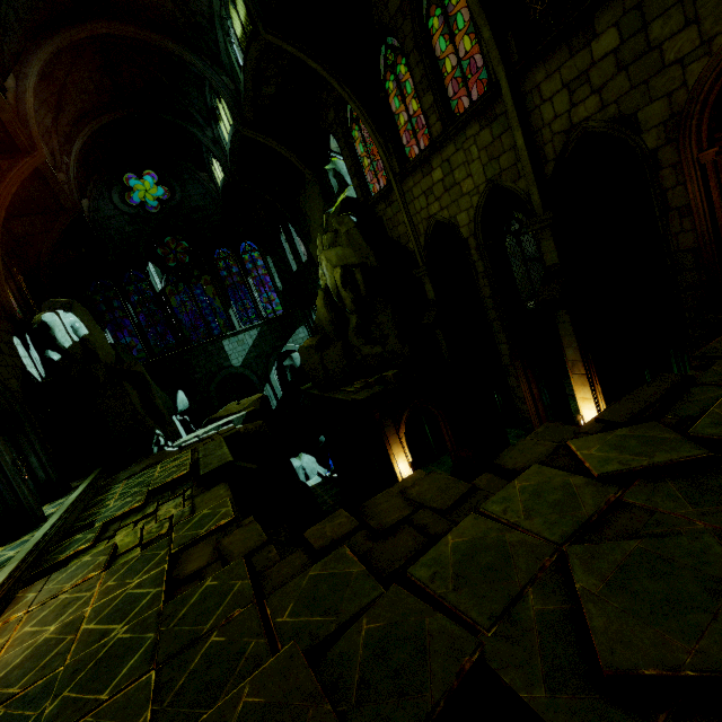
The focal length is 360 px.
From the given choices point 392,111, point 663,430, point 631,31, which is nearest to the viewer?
point 663,430

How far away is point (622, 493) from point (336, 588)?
3.26 m

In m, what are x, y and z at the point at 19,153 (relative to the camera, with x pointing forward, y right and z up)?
(14.61, -13.81, 8.38)

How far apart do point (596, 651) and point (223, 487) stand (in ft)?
26.0

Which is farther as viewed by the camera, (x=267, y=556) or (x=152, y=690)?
(x=267, y=556)

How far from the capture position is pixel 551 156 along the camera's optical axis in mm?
9828

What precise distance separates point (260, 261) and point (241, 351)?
32.1 metres

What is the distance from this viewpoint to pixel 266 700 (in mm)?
2861

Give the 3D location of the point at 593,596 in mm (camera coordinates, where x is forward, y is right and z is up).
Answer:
(2797, 1805, -1822)

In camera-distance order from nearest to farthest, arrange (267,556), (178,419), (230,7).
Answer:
(267,556) < (230,7) < (178,419)

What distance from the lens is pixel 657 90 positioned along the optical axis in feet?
24.9

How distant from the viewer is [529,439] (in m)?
5.71

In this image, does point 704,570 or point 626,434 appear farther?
point 626,434

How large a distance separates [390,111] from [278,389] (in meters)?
21.9

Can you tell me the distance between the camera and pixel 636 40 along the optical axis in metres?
7.55

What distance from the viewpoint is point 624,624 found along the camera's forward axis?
2533 millimetres

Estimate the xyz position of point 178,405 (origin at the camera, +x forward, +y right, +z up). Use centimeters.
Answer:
(2611, -1318, -322)

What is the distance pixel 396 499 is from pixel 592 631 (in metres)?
3.03

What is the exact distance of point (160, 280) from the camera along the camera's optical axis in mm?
27328

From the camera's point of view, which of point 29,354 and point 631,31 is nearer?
point 631,31

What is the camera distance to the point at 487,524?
411cm

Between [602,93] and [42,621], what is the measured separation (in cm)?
1492

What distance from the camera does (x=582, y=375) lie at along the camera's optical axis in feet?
36.1
